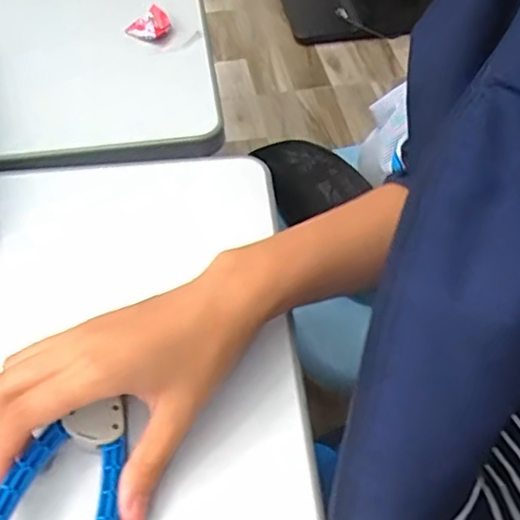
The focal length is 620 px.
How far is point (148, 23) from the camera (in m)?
0.588
